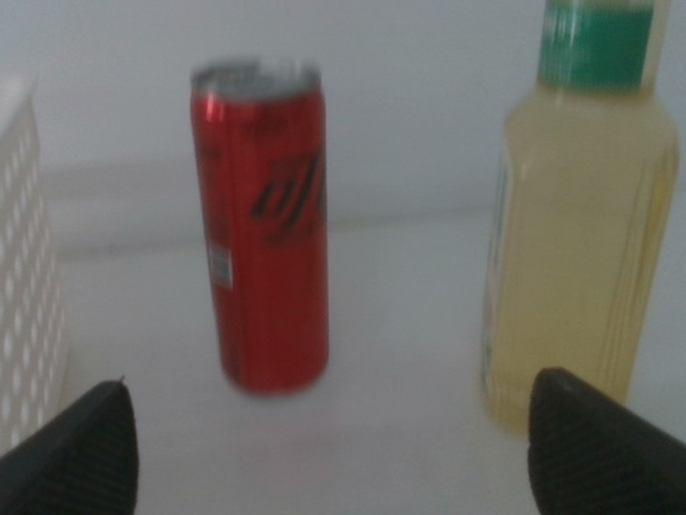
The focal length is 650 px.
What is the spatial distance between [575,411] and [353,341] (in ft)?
0.845

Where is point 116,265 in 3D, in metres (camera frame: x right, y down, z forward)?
(-0.152, 0.005, 0.429)

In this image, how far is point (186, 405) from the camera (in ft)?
1.025

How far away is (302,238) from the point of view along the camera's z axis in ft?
0.912

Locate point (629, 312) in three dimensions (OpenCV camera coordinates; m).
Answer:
(0.114, 0.022, 0.267)

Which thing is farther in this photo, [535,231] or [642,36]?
[535,231]

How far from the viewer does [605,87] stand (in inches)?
9.10

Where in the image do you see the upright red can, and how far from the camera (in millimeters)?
(262, 226), 269 millimeters

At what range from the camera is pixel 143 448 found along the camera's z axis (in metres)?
0.288

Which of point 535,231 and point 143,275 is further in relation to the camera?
point 143,275

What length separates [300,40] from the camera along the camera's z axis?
422mm

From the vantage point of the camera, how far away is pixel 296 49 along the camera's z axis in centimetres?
42.4

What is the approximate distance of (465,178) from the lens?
0.493 m

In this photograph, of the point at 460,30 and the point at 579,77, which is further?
the point at 460,30

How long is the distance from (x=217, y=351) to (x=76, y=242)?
180mm

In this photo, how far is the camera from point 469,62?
44.9 cm

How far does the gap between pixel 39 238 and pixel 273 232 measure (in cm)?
11.0

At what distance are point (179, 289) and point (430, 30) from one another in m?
0.236
